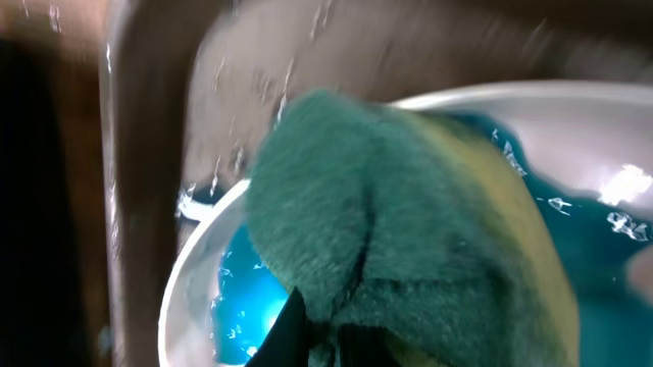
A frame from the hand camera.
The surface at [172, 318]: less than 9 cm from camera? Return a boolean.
false
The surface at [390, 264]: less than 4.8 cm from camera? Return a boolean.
false
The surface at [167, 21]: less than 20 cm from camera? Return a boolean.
true
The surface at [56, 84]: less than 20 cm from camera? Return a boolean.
true
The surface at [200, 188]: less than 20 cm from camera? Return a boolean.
true
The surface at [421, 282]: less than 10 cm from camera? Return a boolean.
true
